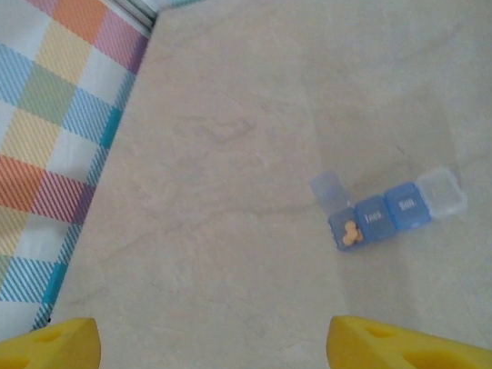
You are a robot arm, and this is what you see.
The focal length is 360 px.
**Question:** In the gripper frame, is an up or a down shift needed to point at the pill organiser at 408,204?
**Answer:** down

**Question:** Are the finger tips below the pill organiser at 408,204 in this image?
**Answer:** yes

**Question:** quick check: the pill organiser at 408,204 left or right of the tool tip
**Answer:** right

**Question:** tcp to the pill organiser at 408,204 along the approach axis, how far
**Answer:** 216 millimetres

